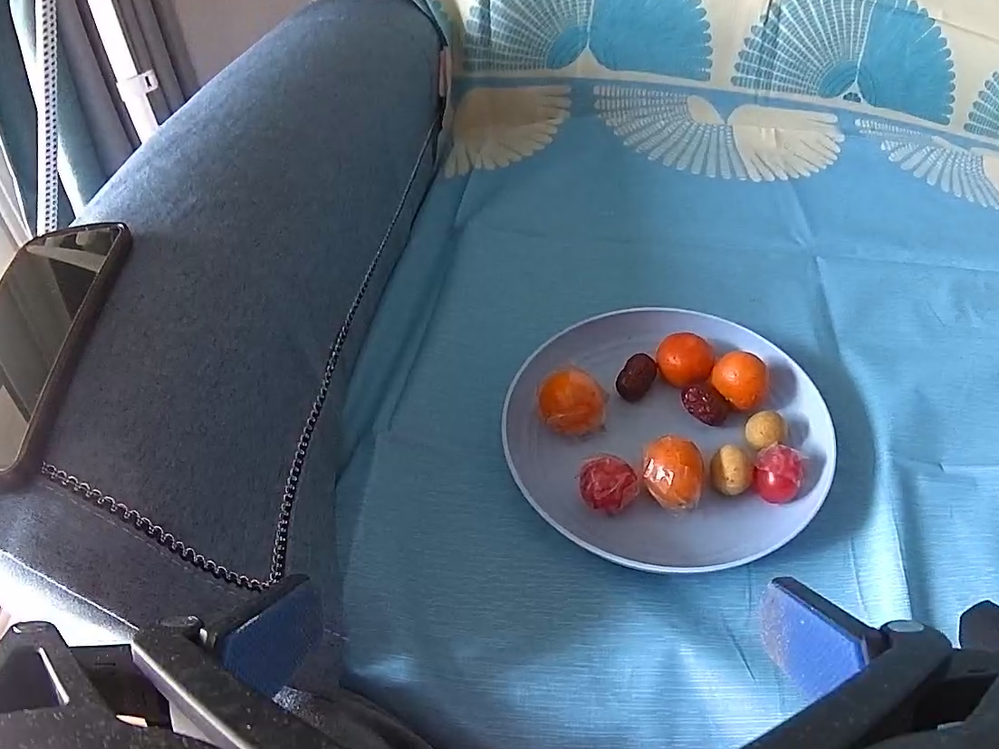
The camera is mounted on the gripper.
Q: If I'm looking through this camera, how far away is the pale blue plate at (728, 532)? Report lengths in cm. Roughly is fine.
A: 35cm
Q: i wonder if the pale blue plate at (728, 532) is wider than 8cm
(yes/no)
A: yes
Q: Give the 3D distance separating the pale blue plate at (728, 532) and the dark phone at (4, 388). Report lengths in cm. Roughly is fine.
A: 37cm
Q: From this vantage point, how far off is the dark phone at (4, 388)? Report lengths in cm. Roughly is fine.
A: 22cm
